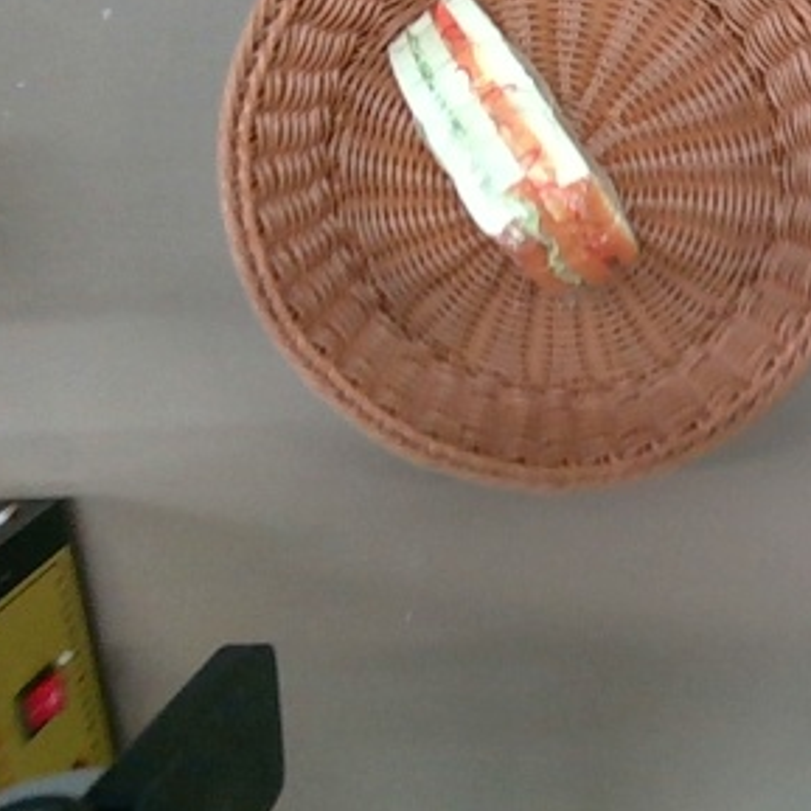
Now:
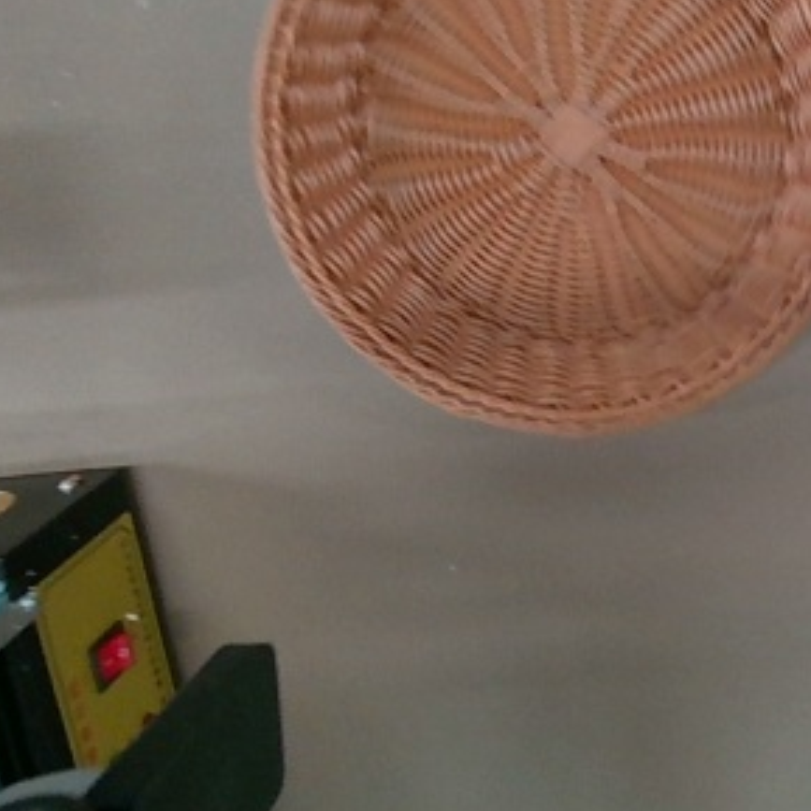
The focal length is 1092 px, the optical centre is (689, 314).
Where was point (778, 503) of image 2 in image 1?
[749, 563]
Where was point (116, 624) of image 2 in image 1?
[47, 667]
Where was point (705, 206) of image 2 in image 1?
[690, 257]
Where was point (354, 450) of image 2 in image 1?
[310, 490]
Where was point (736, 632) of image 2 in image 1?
[699, 692]
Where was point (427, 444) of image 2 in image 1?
[388, 488]
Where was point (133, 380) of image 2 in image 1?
[78, 407]
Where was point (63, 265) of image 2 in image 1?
[8, 284]
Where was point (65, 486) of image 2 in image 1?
out of view
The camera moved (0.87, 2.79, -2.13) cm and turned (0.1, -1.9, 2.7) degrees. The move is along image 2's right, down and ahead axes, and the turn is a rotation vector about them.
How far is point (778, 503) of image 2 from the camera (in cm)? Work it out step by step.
Same point in image 1: (749, 563)
Lens distortion: small
Corrected for the turn = (749, 563) rotated by (-0.1, 1.9, -2.7) degrees = (797, 562)
Parallax in y = 562 - 503 = 59 px
Pixels from centre = 562 - 314 = 248 px
Depth = (focal length * move down - pixels from centre * move ahead) / parallax = (1092 * 2.79 - 248 * (-2.13)) / 59 = (3046.68 - (-528.24)) / 59 = 3574.92 / 59 = 60.6 cm
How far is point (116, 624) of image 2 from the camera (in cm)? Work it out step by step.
Same point in image 1: (47, 667)
Lens distortion: small
Corrected for the turn = (47, 667) rotated by (-0.1, 1.9, -2.7) degrees = (111, 691)
Parallax in y = 691 - 624 = 67 px
Pixels from centre = 691 - 314 = 377 px
Depth = (focal length * move down - pixels from centre * move ahead) / parallax = (1092 * 2.79 - 377 * (-2.13)) / 67 = (3046.68 - (-803.01)) / 67 = 3849.69 / 67 = 57.5 cm
